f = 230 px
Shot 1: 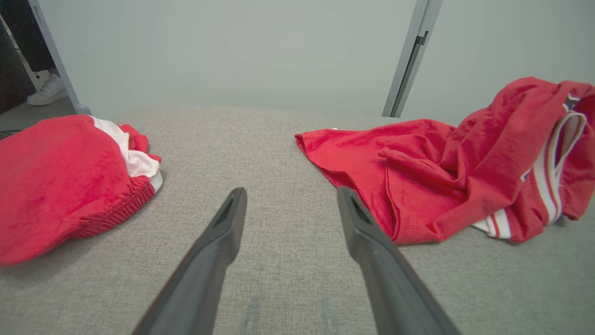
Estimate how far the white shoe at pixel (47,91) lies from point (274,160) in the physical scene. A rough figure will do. 169 centimetres
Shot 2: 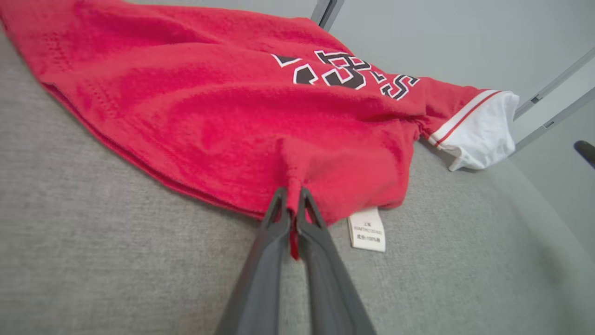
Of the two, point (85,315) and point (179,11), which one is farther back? Point (179,11)
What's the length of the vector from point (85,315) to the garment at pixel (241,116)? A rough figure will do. 12 centimetres
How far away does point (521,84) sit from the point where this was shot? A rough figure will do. 88 centimetres
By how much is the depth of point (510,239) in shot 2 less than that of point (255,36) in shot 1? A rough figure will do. 36 centimetres
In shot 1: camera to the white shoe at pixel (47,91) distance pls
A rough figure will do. 117 centimetres
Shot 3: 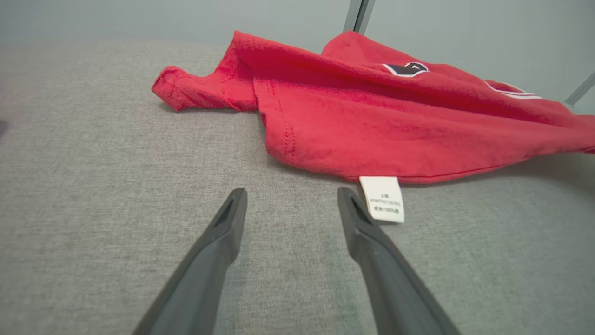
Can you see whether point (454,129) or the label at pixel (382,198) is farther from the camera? Point (454,129)
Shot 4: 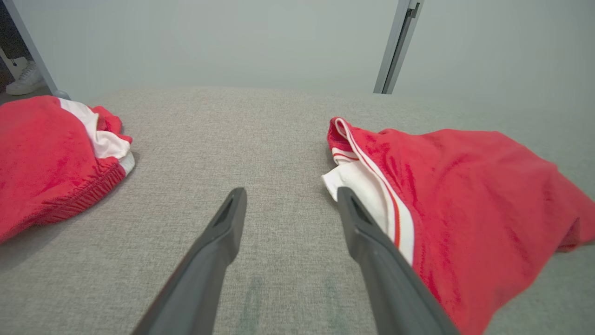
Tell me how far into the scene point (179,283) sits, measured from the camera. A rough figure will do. 6 centimetres
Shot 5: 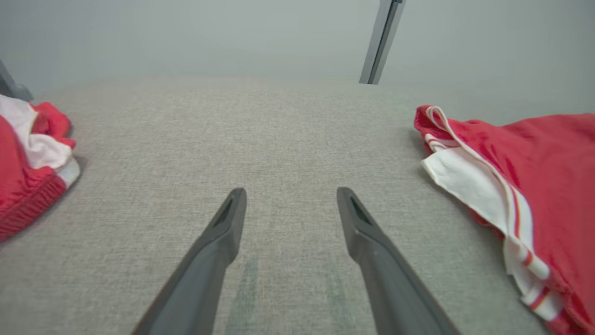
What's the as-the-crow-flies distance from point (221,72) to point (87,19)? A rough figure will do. 32 centimetres
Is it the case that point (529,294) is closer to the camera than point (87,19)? Yes
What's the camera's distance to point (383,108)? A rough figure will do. 30 centimetres
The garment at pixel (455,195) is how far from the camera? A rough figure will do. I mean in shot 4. 18 centimetres
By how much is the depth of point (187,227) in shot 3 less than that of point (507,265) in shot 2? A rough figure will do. 9 centimetres
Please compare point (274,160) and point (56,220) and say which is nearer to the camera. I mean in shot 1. Point (56,220)
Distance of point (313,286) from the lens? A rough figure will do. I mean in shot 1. 16 centimetres
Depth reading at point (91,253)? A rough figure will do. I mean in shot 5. 13 centimetres
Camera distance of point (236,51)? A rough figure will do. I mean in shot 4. 61 centimetres
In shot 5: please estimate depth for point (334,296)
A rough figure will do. 13 centimetres
